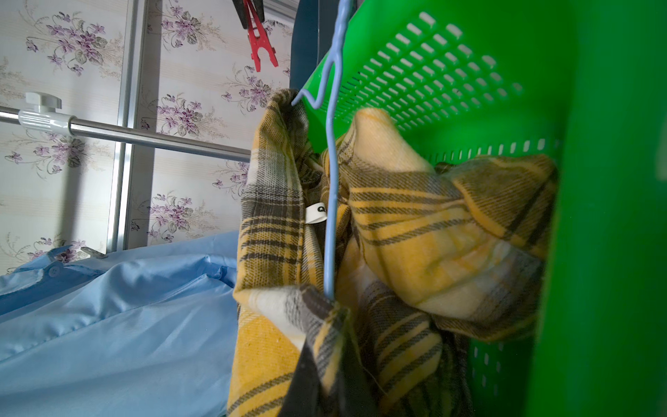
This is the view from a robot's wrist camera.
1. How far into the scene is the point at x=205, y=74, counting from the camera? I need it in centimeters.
approximately 59.9 centimeters
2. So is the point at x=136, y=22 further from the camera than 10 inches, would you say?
yes
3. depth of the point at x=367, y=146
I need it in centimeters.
approximately 12.5 centimeters
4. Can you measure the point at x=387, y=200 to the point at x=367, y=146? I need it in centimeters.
approximately 3.0 centimeters
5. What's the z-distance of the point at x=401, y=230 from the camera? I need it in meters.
approximately 0.113 meters
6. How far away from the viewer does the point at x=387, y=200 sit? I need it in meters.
approximately 0.115 meters
